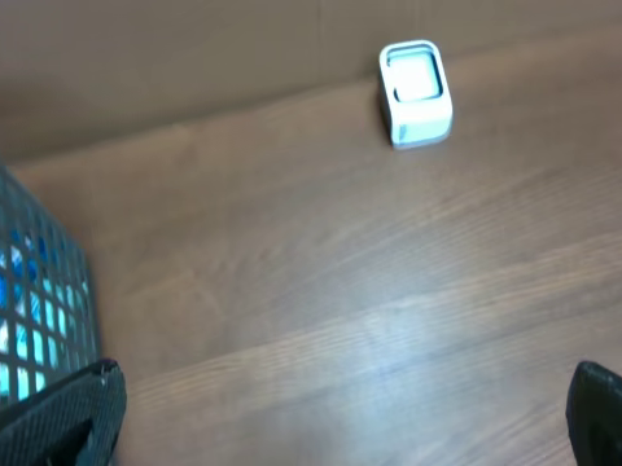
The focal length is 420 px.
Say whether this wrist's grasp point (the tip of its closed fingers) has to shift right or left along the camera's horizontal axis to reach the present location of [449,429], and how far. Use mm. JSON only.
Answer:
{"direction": "right", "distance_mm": 149}

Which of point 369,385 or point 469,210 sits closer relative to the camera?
point 369,385

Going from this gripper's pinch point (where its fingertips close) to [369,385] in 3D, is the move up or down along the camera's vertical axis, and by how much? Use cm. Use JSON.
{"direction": "down", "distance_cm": 14.4}

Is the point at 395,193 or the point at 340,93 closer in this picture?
the point at 395,193

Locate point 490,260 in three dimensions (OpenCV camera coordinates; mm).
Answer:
(238, 37, 543)

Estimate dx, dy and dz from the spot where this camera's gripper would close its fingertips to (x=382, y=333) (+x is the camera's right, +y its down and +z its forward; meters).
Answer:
(0.083, 0.089, 0.417)

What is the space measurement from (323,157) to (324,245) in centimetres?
14.5

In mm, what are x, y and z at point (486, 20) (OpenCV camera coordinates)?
(285, -346, 662)

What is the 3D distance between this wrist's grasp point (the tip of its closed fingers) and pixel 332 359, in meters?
0.426

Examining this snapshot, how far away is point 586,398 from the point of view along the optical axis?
7.8cm

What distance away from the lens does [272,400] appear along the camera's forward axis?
1.602 feet

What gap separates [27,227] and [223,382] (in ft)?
0.855

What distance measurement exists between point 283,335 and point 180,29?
421 millimetres

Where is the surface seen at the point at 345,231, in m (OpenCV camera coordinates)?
(0.048, -0.003, 0.577)

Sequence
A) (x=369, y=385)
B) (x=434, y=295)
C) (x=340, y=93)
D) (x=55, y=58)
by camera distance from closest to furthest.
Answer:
(x=369, y=385), (x=434, y=295), (x=55, y=58), (x=340, y=93)

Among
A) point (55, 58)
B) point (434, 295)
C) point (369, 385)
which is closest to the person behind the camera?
point (369, 385)

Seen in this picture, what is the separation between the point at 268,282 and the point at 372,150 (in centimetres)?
25.3

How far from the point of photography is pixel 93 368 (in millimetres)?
88

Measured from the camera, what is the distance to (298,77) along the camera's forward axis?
26.62 inches

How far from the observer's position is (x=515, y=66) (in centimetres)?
68.9

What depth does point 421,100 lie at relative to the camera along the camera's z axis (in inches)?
23.06

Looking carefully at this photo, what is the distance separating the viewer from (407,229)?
571 mm

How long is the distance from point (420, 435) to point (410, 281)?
18.2cm

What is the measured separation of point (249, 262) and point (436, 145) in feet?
1.072

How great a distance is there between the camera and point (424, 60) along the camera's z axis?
0.594 meters

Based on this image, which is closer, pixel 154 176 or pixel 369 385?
pixel 369 385

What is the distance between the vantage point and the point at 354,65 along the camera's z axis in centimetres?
68.1
